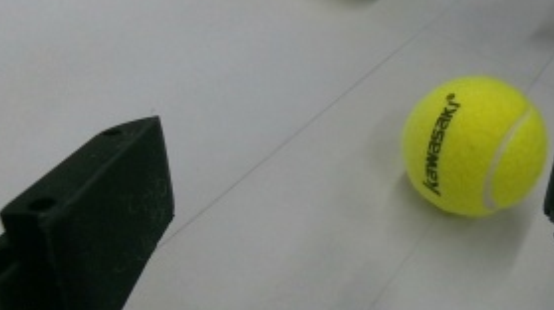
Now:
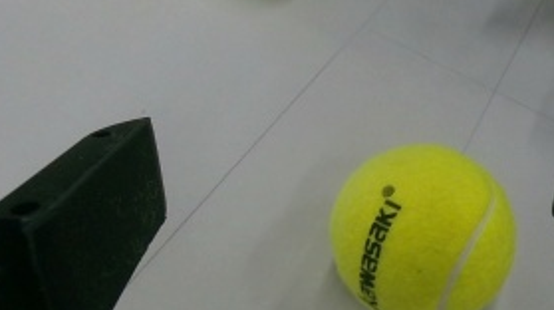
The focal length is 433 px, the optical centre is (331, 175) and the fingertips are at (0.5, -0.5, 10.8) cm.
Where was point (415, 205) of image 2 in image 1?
[471, 103]
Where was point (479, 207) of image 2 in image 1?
[519, 108]
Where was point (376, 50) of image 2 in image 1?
[436, 45]
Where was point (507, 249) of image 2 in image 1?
[540, 144]
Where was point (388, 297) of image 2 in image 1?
[447, 172]
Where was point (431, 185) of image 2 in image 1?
[484, 92]
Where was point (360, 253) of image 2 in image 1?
[427, 141]
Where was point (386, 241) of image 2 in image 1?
[448, 128]
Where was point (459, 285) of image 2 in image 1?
[502, 161]
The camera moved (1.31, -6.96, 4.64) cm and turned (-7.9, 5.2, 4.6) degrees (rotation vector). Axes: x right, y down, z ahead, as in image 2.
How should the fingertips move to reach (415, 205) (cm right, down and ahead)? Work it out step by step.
Same point in image 1: (471, 103)
Lens distortion: small
Without the rotation = (471, 103) rotated by (7.9, -5.2, -4.6) degrees = (424, 33)
Parallax in y = 33 - 205 = -172 px
Pixels from centre = 33 - 175 = -142 px
Depth = (focal length * move down - pixels from centre * move ahead) / parallax = (433 * (-6.96) - (-142) * 4.64) / (-172) = (-3013.68 - (-658.88)) / (-172) = -2354.8 / (-172) = 13.7 cm
Right of the camera = (x - centre x) * depth / focal length = (415 - 331) * 13.7 / 433 = 2.7 cm
Down from the camera = (y - centre y) * depth / focal length = (205 - 175) * 13.7 / 433 = 0.9 cm
Offset = (right, down, depth) - fingertips = (2.7, 0.9, 13.7) - (0.5, -0.5, 10.8) = (2.2, 1.4, 2.9) cm
If I closed now, would that point be between the fingertips? no
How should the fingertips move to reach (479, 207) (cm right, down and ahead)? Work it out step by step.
Same point in image 1: (519, 108)
Lens distortion: small
Without the rotation = (519, 108) rotated by (7.9, -5.2, -4.6) degrees = (471, 35)
Parallax in y = 35 - 207 = -172 px
Pixels from centre = 35 - 175 = -140 px
Depth = (focal length * move down - pixels from centre * move ahead) / parallax = (433 * (-6.96) - (-140) * 4.64) / (-172) = (-3013.68 - (-649.6)) / (-172) = -2364.08 / (-172) = 13.7 cm
Right of the camera = (x - centre x) * depth / focal length = (479 - 331) * 13.7 / 433 = 4.7 cm
Down from the camera = (y - centre y) * depth / focal length = (207 - 175) * 13.7 / 433 = 1.0 cm
Offset = (right, down, depth) - fingertips = (4.7, 1.0, 13.7) - (0.5, -0.5, 10.8) = (4.2, 1.5, 2.9) cm
If I closed now, would that point be between the fingertips? no
